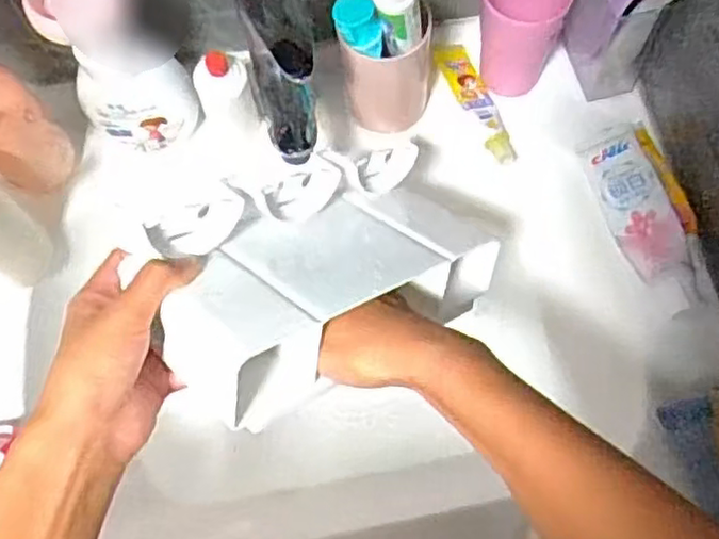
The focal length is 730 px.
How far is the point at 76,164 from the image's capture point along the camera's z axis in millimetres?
609

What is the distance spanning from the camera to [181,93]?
582mm

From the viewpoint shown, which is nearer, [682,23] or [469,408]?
[469,408]

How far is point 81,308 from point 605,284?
401 mm

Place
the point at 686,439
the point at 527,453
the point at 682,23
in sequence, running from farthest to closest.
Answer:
the point at 682,23 → the point at 686,439 → the point at 527,453

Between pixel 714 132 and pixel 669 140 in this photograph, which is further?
pixel 669 140

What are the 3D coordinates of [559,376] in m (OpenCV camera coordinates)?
(0.180, 0.096, 0.641)

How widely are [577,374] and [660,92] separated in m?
0.25

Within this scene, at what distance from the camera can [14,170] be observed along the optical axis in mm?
560

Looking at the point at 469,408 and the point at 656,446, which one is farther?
the point at 656,446

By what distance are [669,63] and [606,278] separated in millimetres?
177

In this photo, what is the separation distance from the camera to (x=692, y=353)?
1.716ft

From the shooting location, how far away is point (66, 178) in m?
0.60

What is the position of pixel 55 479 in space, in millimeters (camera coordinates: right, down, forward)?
(-143, 100, 354)

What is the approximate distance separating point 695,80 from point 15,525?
51.7cm

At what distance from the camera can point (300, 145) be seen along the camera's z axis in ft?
1.63

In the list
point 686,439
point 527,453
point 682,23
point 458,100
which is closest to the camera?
point 527,453

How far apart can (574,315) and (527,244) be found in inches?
3.23

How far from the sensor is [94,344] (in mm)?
375

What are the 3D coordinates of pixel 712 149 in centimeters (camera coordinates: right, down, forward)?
(26.3, -9.0, 52.6)

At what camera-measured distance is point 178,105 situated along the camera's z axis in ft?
1.91

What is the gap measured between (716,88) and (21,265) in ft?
1.74

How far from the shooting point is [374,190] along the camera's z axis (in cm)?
51.9
